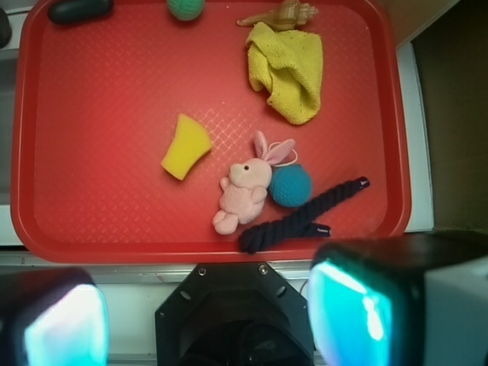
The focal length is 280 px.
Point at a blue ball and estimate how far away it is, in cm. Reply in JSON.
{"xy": [291, 185], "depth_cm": 27.0}
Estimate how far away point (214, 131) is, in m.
0.30
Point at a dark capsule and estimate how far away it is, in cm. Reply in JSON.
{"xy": [80, 7], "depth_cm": 28.8}
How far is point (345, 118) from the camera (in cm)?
30.2
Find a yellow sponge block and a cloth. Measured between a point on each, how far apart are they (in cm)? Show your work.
Yellow sponge block: pixel (183, 148), depth ≈ 28.2 cm
Cloth: pixel (289, 74), depth ≈ 28.6 cm
Difference in the image plane ≈ 13.3 cm
Depth difference = 28.6 − 28.2 = 0.4 cm
Total distance = √(difference in the image plane² + depth difference²) = √(13.3² + 0.4²) = 13.3 cm
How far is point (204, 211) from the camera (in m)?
0.29
